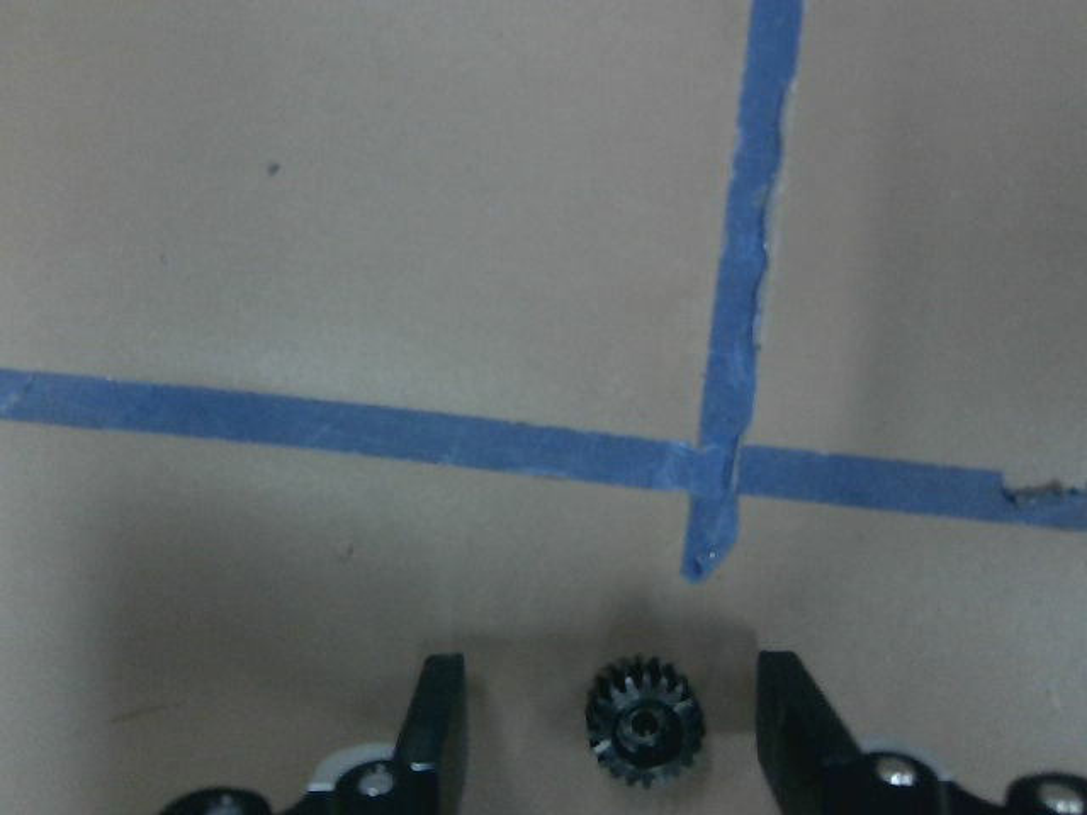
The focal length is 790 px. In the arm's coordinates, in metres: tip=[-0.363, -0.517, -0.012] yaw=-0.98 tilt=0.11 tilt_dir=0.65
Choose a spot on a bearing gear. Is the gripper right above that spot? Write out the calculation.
Bearing gear: at (642, 713)
Spot straight below the gripper: (609, 692)
Error right in the picture ≈ 0.005 m
Error up in the picture ≈ -0.001 m
Picture right, in the arm's axes = (cos(yaw), sin(yaw)) = (cos(-0.98), sin(-0.98)) = (0.557, -0.830)
Picture up, in the arm's axes = (-sin(yaw), cos(yaw)) = (0.830, 0.557)
Move = error right * picture right + error up * picture up = 0.005 * (0.557, -0.830) + (-0.001) * (0.830, 0.557) = (0.002, -0.005) m
Target = tip + move = (-0.363, -0.517) + (0.002, -0.005) = (-0.361, -0.522) m
Distance to move = sqrt(0.002^2 + (-0.005)^2) = 0.005 m
Lined up (within 0.02 m)? 0.005 < 0.02, so yes
